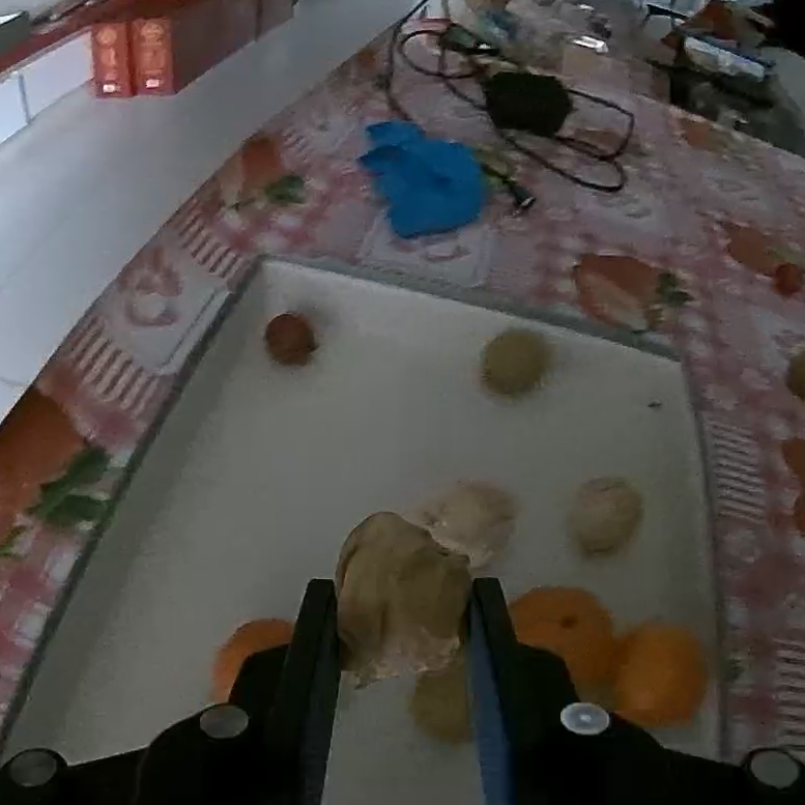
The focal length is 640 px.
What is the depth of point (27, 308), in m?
1.08
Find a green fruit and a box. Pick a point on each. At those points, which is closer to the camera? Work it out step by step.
Green fruit: pixel (516, 363), depth ≈ 27.8 cm
Box: pixel (524, 102), depth ≈ 48.4 cm
Depths: 27.8 < 48.4
Closer to the camera: green fruit
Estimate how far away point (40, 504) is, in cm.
21.5
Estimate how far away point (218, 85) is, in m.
1.88
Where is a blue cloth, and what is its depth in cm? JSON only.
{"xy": [426, 177], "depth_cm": 39.6}
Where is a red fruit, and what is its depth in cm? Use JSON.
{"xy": [289, 337], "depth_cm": 27.4}
